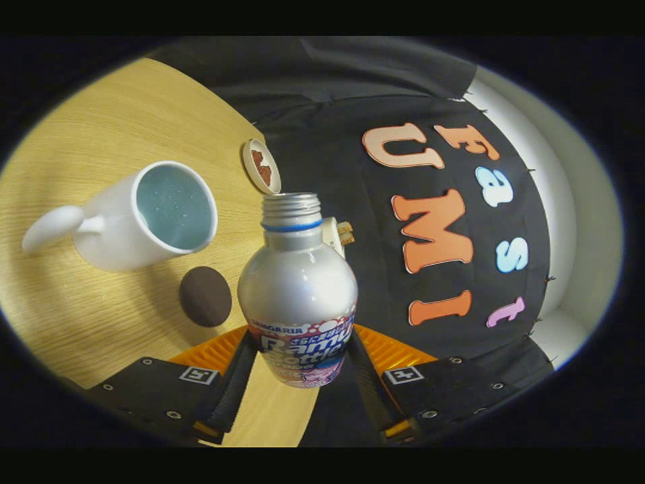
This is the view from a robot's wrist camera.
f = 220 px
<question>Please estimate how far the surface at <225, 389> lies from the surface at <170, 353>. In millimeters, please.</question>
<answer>Around 163mm.</answer>
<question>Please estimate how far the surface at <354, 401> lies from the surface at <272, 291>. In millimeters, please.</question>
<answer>Around 1086mm.</answer>
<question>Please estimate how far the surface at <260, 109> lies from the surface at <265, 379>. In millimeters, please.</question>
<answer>Around 1159mm.</answer>
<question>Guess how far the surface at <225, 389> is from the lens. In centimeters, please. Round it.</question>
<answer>I'd say 6cm.</answer>
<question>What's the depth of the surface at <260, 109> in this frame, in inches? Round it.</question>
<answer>Its depth is about 32in.</answer>
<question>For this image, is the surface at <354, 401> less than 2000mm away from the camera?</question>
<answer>yes</answer>
